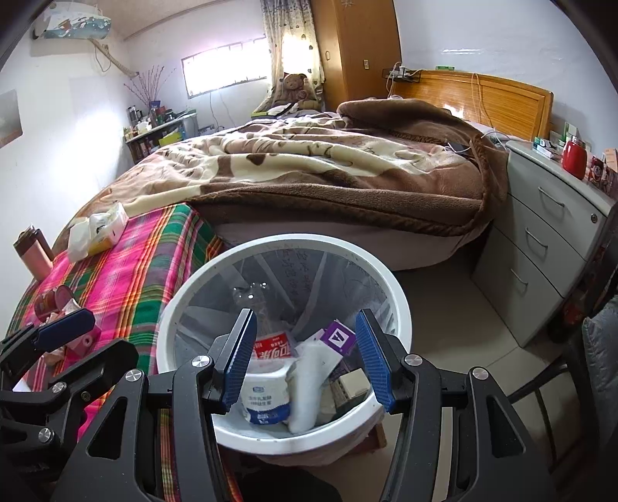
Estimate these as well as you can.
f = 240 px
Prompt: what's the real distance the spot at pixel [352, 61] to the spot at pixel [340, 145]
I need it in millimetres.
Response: 1469

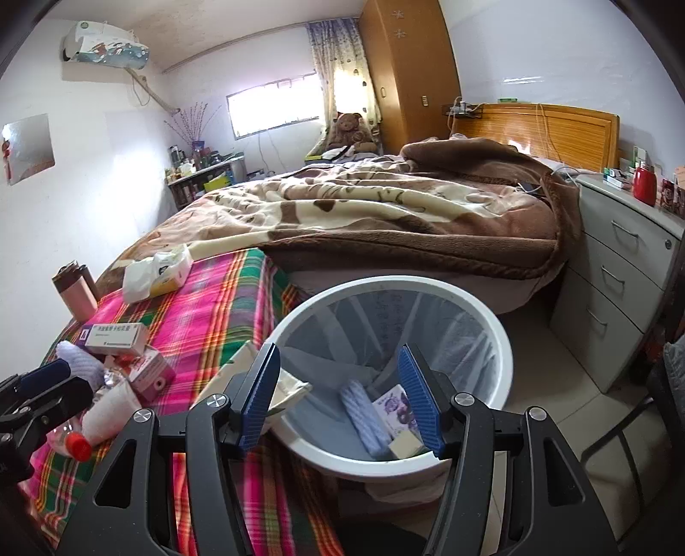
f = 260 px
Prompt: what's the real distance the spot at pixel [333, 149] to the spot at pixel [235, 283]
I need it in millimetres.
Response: 2313

